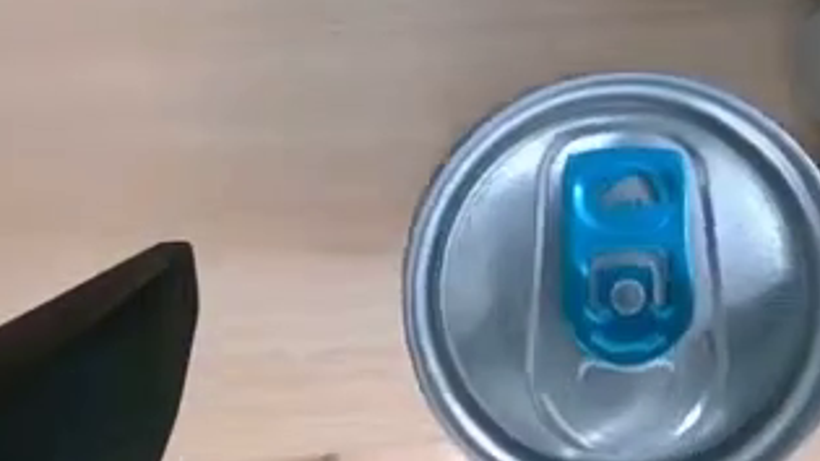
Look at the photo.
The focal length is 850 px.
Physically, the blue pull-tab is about 1.0 inches in length.
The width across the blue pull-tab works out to 0.5 inches.
